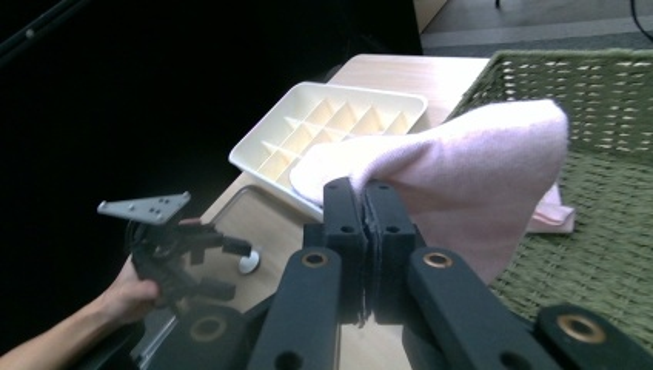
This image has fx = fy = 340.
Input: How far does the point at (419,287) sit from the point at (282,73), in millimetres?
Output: 1516
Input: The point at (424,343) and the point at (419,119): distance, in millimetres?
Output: 370
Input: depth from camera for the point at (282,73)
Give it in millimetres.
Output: 1478
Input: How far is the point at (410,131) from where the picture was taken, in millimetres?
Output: 403
